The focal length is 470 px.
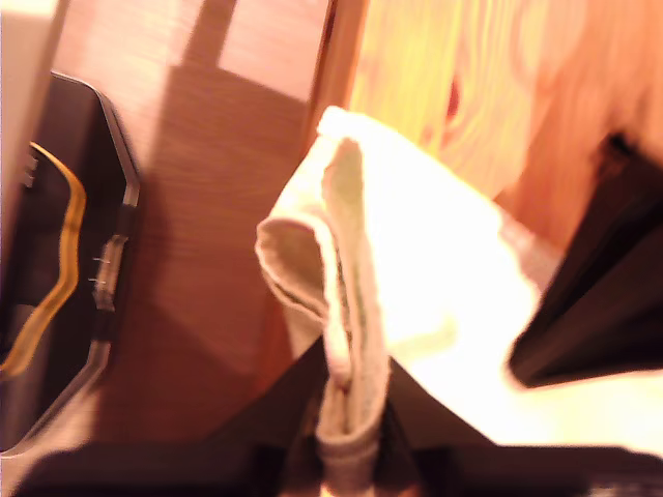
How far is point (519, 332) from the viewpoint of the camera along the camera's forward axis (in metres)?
0.202

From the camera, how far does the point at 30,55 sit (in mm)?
120

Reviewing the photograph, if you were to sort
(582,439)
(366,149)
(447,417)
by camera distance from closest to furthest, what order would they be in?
1. (447,417)
2. (366,149)
3. (582,439)

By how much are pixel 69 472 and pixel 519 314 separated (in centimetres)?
18.4

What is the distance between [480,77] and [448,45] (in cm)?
2.0

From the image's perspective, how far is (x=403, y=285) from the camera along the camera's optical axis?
18.1 centimetres

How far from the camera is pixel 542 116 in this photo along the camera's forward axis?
212 mm

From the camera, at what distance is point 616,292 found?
15.2 centimetres

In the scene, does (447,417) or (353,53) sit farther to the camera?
(353,53)

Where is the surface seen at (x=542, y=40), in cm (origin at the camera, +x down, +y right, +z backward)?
(-9.4, 9.2, -21.3)

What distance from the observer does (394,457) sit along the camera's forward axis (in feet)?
0.280

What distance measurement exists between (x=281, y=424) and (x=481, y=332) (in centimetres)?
13.2

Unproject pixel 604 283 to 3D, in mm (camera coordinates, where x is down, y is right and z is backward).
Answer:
(12, 89, -158)

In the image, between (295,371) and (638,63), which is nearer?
(295,371)

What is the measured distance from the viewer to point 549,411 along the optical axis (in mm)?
207

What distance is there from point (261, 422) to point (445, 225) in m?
0.125

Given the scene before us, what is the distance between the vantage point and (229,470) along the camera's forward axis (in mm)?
54

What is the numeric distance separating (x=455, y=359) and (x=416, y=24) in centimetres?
13.4

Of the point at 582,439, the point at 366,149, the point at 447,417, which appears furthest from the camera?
the point at 582,439

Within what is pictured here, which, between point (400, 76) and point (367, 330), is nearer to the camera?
point (367, 330)

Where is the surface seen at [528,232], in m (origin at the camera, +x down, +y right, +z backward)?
(-0.007, 0.083, -0.206)

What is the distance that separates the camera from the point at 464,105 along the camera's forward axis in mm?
193

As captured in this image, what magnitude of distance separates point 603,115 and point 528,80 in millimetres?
50
